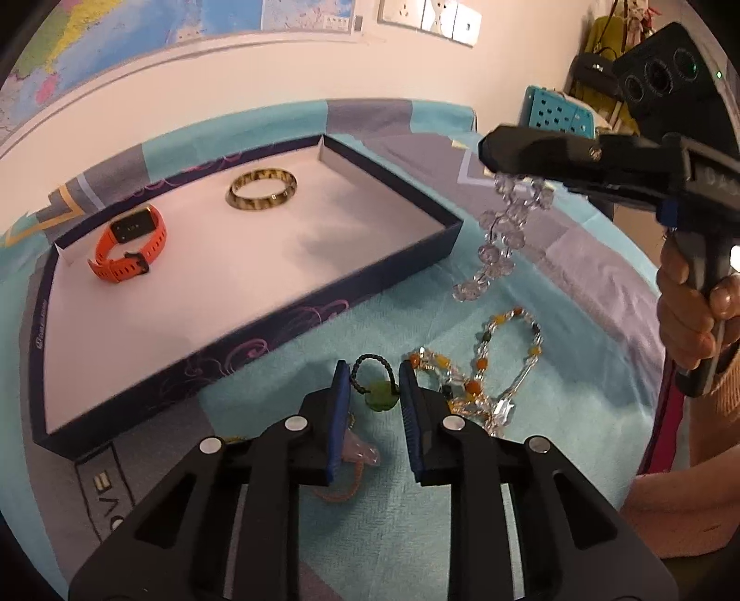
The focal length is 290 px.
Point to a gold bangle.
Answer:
(262, 191)

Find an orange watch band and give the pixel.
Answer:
(127, 248)

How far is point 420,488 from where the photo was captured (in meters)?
0.11

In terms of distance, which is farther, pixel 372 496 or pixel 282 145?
pixel 282 145

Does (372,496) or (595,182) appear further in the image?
(372,496)

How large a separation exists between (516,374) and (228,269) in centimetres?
19.1

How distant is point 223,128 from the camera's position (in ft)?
0.87

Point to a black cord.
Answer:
(373, 357)

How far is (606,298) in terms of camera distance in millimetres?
205

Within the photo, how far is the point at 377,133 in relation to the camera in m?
0.41

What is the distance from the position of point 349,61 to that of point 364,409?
44.2 cm

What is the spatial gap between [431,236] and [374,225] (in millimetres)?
61

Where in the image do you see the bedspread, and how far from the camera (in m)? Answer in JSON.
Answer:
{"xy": [409, 539], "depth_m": 0.089}

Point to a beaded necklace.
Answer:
(486, 370)

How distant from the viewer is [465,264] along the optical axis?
0.20 meters

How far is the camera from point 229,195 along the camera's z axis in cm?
20.8

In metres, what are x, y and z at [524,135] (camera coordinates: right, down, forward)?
(0.054, -0.058, 0.078)

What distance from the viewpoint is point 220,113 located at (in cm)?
26.2

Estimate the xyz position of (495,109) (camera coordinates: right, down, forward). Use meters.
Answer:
(0.322, -0.494, 0.575)

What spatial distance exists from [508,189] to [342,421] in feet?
0.34

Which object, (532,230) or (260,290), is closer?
(260,290)

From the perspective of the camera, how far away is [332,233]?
20.2 cm
